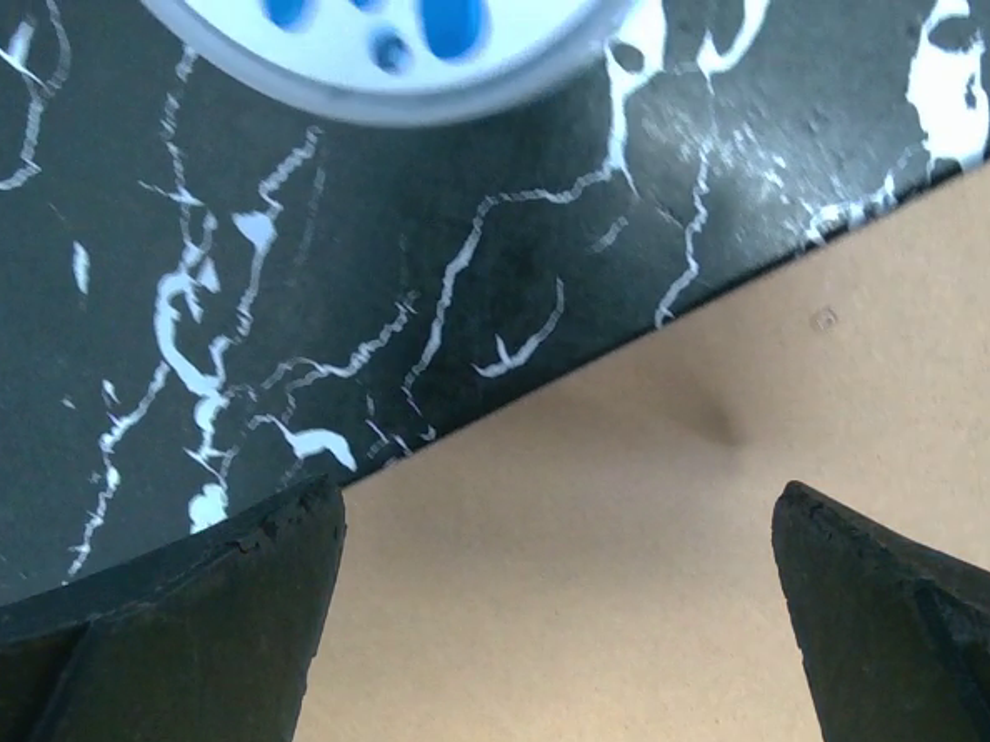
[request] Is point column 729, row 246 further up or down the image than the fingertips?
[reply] up
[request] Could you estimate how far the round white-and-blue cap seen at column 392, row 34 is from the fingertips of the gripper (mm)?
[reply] 96
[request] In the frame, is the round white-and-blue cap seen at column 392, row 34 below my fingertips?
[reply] no
